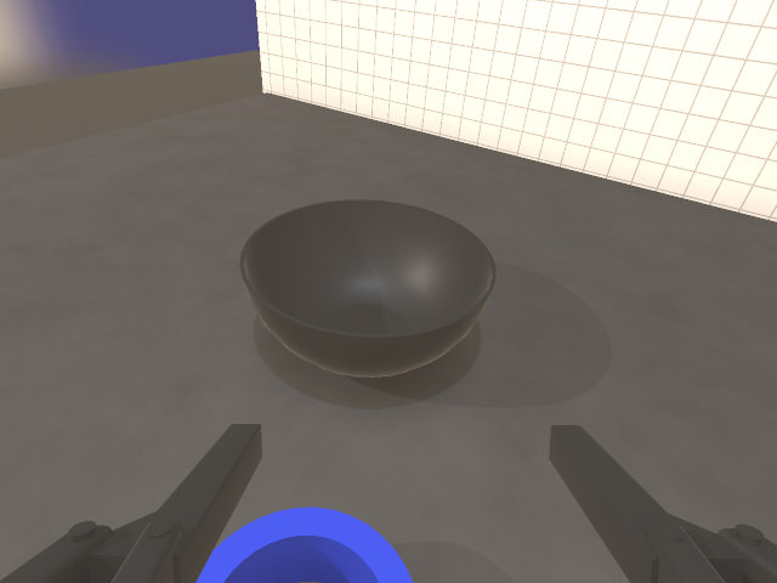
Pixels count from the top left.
Lining up the fingers on the bowl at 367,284 means moving them 27 mm to the left and 4 mm up.
Lining up the fingers on the spot at 120,289 means moving them 256 mm to the left and 1 mm up.
Lining up the fingers on the spot at 756,467 means moving them 251 mm to the right and 104 mm down.
